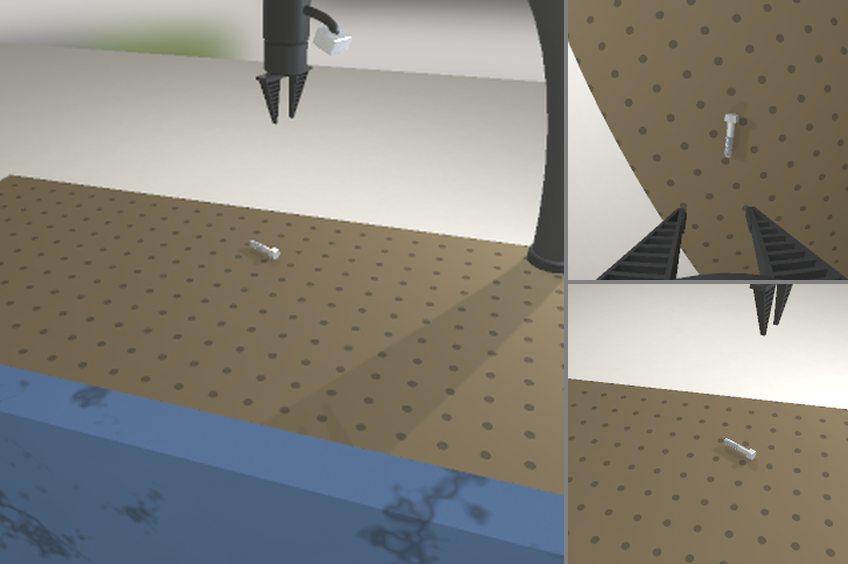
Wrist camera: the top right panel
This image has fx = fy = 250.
(1) Distance between the spot at column 669, row 196 and the bolt @ column 730, row 132 please
Solution: The real-world distance between the spot at column 669, row 196 and the bolt @ column 730, row 132 is approximately 160 mm.
(2) Roughly how much farther back than the bolt @ column 730, row 132 is the spot at column 611, row 250?
Solution: Along the optical axis, the spot at column 611, row 250 is offset behind the bolt @ column 730, row 132 by 1027 mm.
(3) I need to know if the spot at column 669, row 196 is closer than 200 mm to the camera.
Solution: No.
